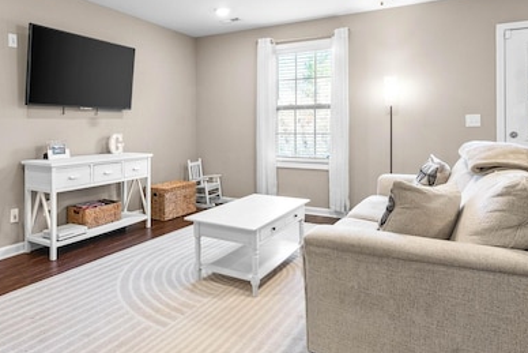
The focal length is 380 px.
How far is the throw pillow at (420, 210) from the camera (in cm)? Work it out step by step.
Endpoints: (388, 204), (458, 214)
Real span ~ 31.6 cm
Span in pixels = sqrt((458 - 388)**2 + (214 - 204)**2) = 71 px
Distance from the camera = focal length * real span / span in pixels = 380 * 31.6 / 71 = 169.1 cm
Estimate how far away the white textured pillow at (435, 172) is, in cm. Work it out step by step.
Endpoints: (438, 157), (421, 184)
Real span ~ 23.3 cm
Span in pixels = sqrt((438 - 421)**2 + (184 - 157)**2) = 32 px
Distance from the camera = focal length * real span / span in pixels = 380 * 23.3 / 32 = 276.7 cm
